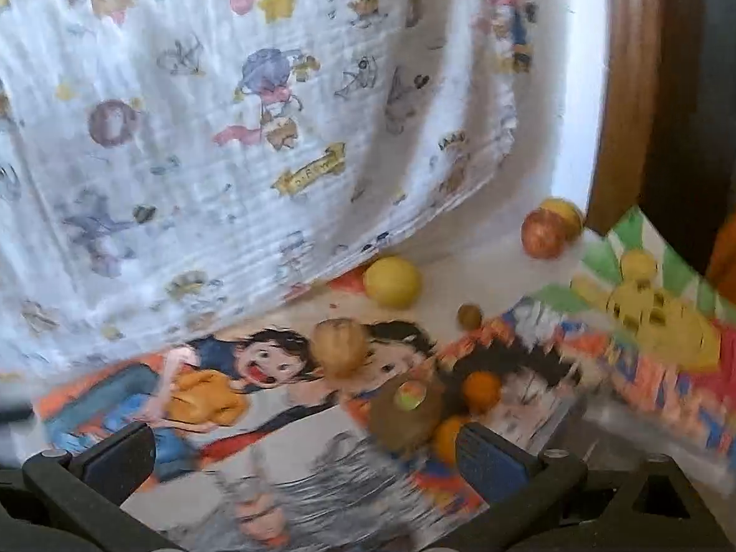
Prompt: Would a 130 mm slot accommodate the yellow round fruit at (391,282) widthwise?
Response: yes

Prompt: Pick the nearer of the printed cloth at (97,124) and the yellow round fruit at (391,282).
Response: printed cloth

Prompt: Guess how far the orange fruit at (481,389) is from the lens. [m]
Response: 0.361

